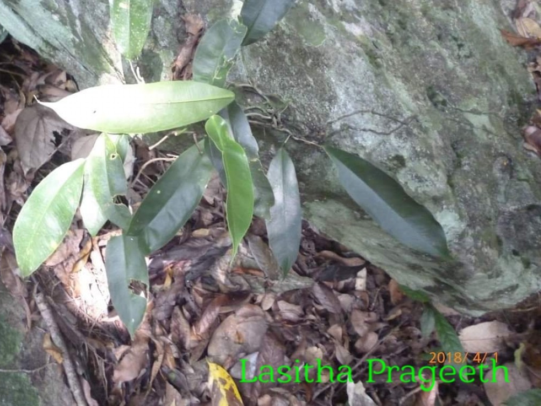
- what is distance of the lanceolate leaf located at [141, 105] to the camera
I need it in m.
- I'd say 0.522 m.
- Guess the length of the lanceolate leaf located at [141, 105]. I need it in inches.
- I make the lanceolate leaf located at [141, 105] about 5.3 in.
